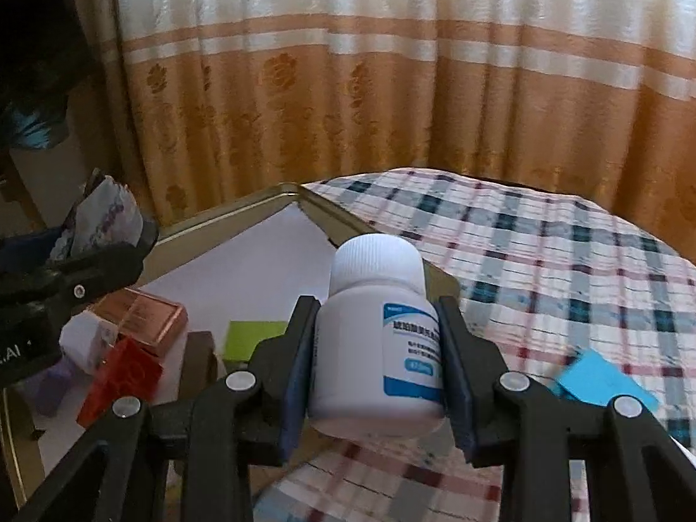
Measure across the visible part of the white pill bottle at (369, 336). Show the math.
Real span ≈ 3.2 cm
Endpoints: (315, 339), (439, 333)
Apparent span = sqrt((439 - 315)^2 + (339 - 333)^2) = 124 px
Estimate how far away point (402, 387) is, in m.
0.081
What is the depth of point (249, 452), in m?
0.062
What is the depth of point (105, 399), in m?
0.152
